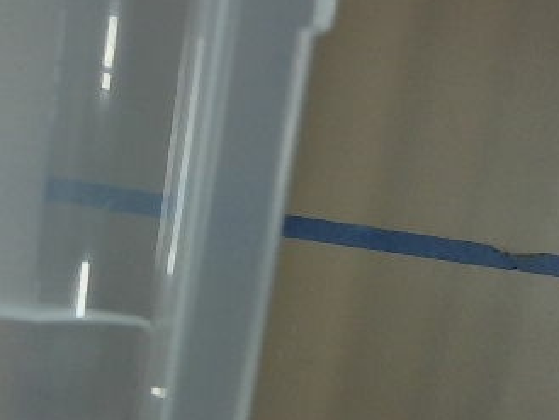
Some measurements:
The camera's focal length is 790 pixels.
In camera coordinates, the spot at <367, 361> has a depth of 35.0 centimeters.
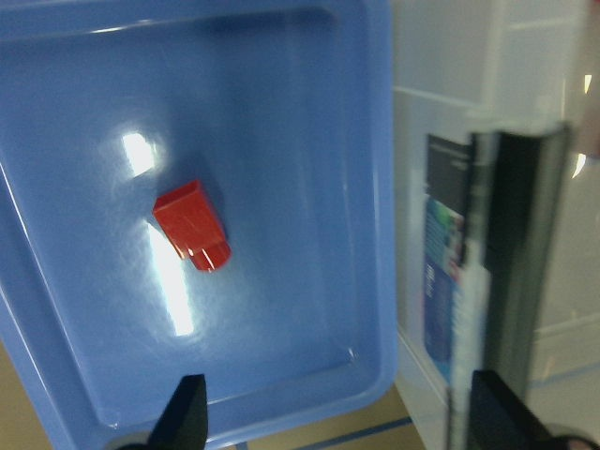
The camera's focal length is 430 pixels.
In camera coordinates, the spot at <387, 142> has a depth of 25.5 centimeters.
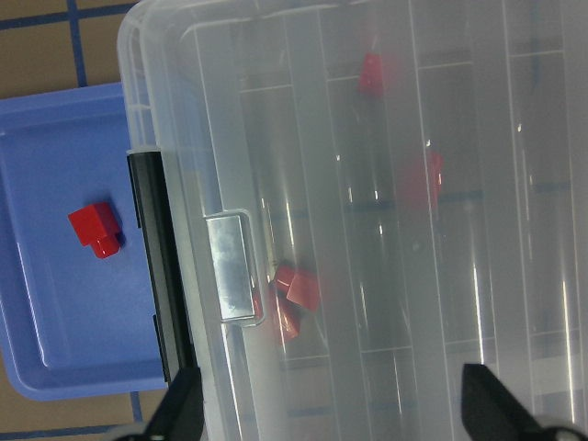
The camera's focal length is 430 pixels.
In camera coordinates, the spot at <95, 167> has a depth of 46.7 centimeters.
